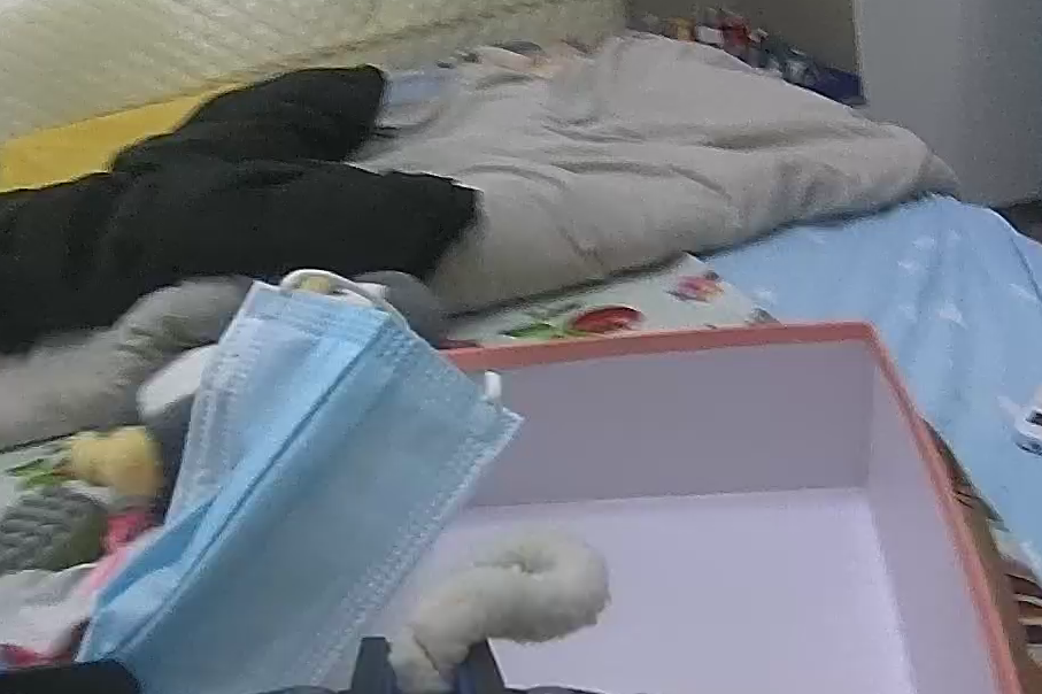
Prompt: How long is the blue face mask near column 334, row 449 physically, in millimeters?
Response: It comes to about 107 millimeters.

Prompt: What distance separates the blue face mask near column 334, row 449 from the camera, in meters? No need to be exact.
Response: The blue face mask near column 334, row 449 sits about 0.20 meters away.

